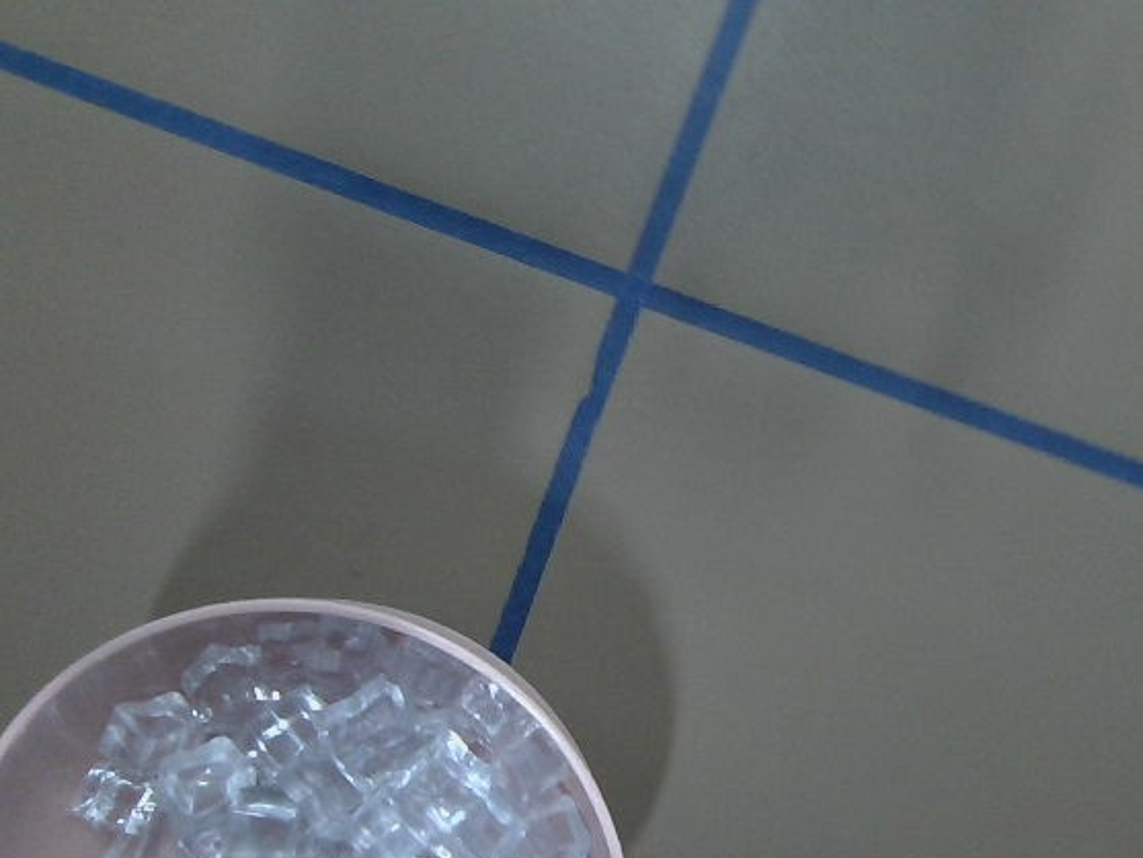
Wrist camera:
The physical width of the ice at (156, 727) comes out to 2.1cm.
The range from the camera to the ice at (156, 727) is 31.7cm.
